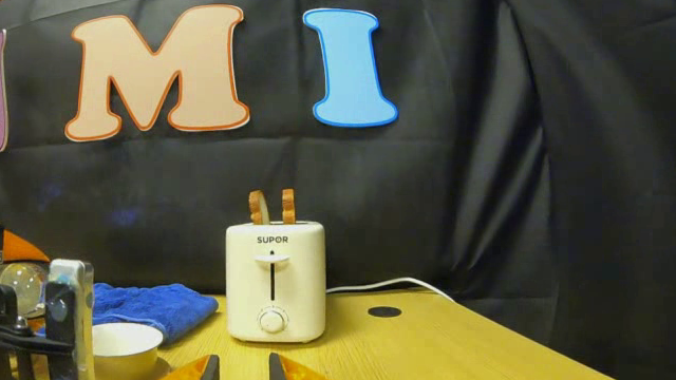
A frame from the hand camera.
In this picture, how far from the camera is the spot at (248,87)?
It's about 616 millimetres away.
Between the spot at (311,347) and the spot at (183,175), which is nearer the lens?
Should be the spot at (311,347).
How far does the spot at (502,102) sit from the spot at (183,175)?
About 695 millimetres apart.
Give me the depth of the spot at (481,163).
Approximately 671 millimetres.
